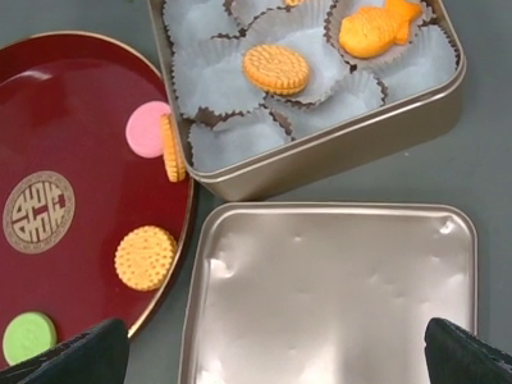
<question>After a 90-degree clockwise rotation of the image, is the cookies seen at x=277, y=67 positioned above or below the gold emblem seen at x=39, y=211?
[A] below
[B] above</question>
<answer>[A]</answer>
<question>To pass between the cookies seen at x=277, y=67 and the gold emblem seen at x=39, y=211 without going around either, which side of the cookies seen at x=277, y=67 should the fingers skim past, right or left?
[A] left
[B] right</question>
<answer>[A]</answer>
<question>For a loop over y counting down from height-1 in top-left-origin pixel coordinates, which is reached first, the gold emblem seen at x=39, y=211 or the cookies seen at x=277, y=67?
[A] the cookies
[B] the gold emblem</question>
<answer>[B]</answer>
